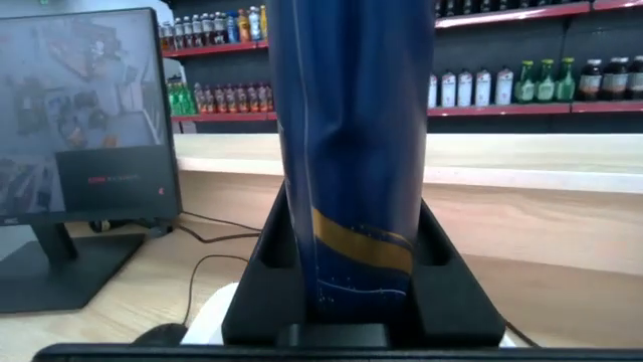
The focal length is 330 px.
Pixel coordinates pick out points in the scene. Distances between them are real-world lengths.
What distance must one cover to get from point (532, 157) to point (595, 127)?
1.572 meters

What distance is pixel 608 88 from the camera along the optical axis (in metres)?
1.397

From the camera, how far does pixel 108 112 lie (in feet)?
1.465

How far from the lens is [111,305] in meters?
0.461

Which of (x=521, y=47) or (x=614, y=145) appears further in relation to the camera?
(x=521, y=47)

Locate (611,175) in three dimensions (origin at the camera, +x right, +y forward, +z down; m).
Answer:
(0.268, 0.295, -0.008)

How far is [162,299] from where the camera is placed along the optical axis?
18.18 inches

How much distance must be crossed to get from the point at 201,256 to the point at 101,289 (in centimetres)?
14.7

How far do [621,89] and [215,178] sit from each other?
1724mm

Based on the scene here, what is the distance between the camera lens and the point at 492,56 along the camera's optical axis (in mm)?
1671

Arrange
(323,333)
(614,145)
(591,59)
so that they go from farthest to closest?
(591,59), (614,145), (323,333)

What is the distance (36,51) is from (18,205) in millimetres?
221

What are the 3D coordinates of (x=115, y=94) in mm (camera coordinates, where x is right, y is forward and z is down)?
(-276, 443, -122)

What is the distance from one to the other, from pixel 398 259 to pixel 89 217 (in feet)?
1.736

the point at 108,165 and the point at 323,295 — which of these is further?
the point at 108,165

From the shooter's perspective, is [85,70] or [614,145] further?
[85,70]

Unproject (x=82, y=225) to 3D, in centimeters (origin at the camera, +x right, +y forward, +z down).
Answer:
(-47.7, 66.2, 8.5)

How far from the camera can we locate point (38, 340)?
1.369ft

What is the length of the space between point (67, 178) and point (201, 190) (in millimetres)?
206

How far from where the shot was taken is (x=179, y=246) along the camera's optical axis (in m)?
0.580

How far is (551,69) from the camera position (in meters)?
1.521

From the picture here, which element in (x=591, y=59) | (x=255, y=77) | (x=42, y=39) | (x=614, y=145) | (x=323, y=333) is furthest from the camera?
(x=255, y=77)

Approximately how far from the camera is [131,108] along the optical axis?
0.444 m
